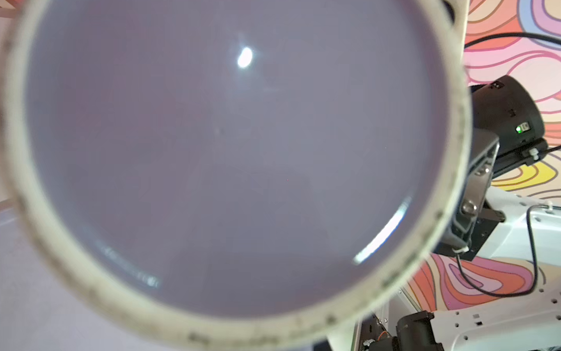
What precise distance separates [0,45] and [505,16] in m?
0.805

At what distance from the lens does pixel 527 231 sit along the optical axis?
0.872ft

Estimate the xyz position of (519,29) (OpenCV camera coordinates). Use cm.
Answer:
(45.1, -25.8, 49.1)

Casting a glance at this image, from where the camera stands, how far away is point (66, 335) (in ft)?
0.768

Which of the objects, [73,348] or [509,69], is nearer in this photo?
[73,348]

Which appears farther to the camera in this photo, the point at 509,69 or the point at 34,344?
the point at 509,69

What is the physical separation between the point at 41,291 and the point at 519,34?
79.6 centimetres

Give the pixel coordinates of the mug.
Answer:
(225, 133)

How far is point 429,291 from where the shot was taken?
0.748 meters

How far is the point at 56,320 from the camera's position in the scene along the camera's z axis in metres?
0.235

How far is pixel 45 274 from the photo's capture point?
24.3 cm

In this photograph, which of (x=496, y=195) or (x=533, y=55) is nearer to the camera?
(x=496, y=195)

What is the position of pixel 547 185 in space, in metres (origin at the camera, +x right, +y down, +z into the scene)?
(0.566, 0.020, 0.559)

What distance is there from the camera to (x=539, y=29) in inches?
18.92

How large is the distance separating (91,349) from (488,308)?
0.495 metres

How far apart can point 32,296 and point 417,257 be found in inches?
12.51

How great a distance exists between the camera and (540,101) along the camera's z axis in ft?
1.688

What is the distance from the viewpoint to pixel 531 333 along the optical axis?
0.343 metres
